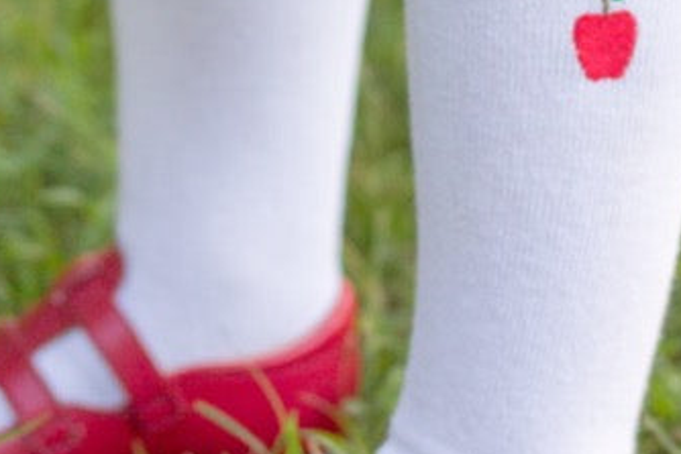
camera to the shoe strap at x=119, y=341 distance pls Approx. 90.7 cm.
camera to the white knee sock at x=543, y=169 distance pls Approx. 74.7 cm.
camera to the spot at pixel x=155, y=381 distance pls Approx. 90.7 cm.
camera to the spot at pixel x=237, y=139 distance pls Approx. 89.9 cm.
camera to the spot at pixel x=62, y=343 distance pls Approx. 91.5 cm.
camera to the spot at pixel x=172, y=13 distance pls Approx. 89.1 cm.
